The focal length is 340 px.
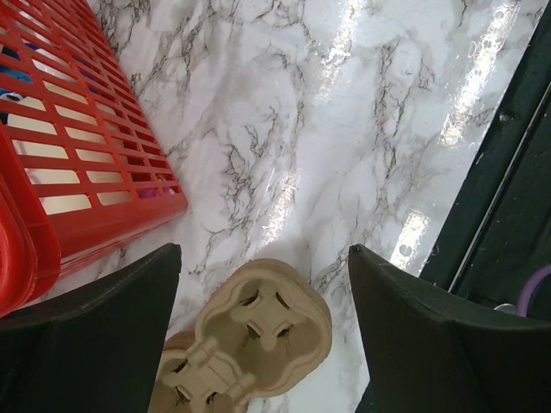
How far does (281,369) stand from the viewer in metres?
0.296

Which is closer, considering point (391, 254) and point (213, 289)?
point (391, 254)

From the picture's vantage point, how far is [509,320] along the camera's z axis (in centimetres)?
6.9

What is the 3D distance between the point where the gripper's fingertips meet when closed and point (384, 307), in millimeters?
62

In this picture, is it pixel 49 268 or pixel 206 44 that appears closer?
pixel 49 268

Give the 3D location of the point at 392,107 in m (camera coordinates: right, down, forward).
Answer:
(0.109, -0.099, 0.322)

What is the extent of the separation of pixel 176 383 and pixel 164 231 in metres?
0.160

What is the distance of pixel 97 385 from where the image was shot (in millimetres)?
83

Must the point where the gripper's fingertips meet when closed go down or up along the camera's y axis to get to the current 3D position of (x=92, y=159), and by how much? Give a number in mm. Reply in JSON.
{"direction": "up", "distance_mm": 53}

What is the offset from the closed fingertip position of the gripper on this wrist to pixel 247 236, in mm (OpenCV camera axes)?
(-26, 8, 209)

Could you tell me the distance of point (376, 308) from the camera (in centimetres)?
11.0

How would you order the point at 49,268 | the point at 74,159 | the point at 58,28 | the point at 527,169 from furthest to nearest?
1. the point at 527,169
2. the point at 58,28
3. the point at 74,159
4. the point at 49,268

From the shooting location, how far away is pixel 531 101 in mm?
303

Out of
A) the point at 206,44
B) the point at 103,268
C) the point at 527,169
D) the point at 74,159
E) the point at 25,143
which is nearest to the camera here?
the point at 25,143

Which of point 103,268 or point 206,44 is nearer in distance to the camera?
point 206,44

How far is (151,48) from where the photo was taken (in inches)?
14.18

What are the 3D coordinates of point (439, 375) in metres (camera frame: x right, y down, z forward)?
(0.033, 0.034, 0.068)

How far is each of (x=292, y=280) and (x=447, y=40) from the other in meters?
0.260

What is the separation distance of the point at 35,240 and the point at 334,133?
0.871 feet

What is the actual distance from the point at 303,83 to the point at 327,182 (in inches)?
3.99

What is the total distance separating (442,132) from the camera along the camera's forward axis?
315 mm

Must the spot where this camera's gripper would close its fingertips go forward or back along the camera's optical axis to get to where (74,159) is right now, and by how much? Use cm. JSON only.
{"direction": "forward", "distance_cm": 5.0}

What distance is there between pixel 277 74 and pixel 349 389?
1.097ft

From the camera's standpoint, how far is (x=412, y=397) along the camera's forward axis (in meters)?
0.082

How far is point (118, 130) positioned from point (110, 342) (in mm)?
237

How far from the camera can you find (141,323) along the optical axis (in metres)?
0.109

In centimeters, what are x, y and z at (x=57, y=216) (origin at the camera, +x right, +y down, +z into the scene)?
(-10.9, 0.3, 16.5)
